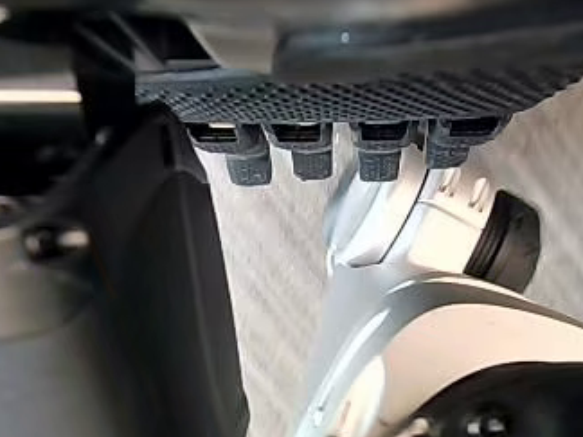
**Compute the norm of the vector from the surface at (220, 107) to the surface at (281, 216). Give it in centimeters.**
51.5 centimeters

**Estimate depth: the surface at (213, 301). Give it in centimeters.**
7.3 centimeters

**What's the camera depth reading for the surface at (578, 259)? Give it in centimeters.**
56.8 centimeters

